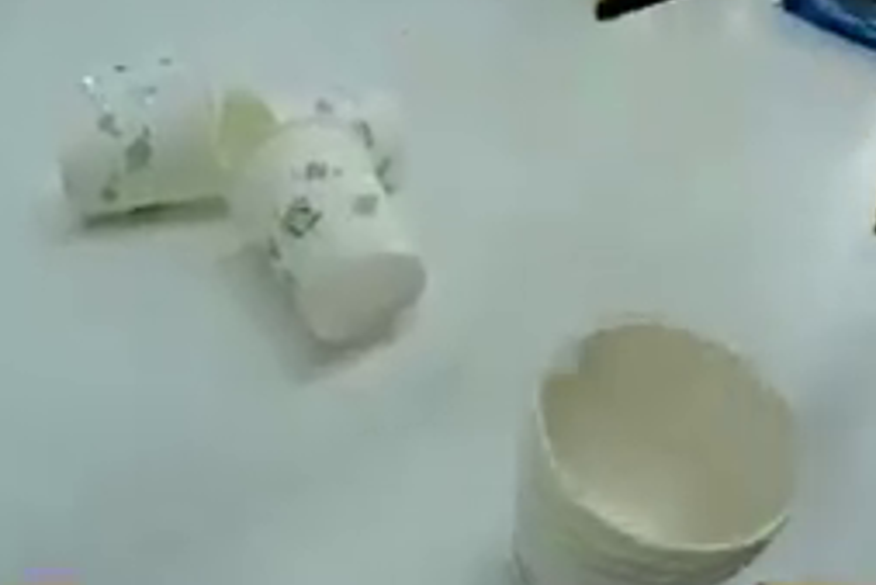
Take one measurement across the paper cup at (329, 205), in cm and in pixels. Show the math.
Actual span ~ 6.3 cm
Edges: (253, 244), (380, 181)
Span in the image = sqrt((380 - 253)**2 + (244 - 181)**2) = 142 px
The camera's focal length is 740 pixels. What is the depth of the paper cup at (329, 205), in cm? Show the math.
Distance from the camera = focal length * actual span / span in the image = 740 * 6.3 / 142 = 32.8 cm
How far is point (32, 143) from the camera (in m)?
0.43
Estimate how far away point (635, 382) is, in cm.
20.4
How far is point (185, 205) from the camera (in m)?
0.39
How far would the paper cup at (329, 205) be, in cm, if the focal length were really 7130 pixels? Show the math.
Distance from the camera = focal length * actual span / span in the image = 7130 * 6.3 / 142 = 316.3 cm
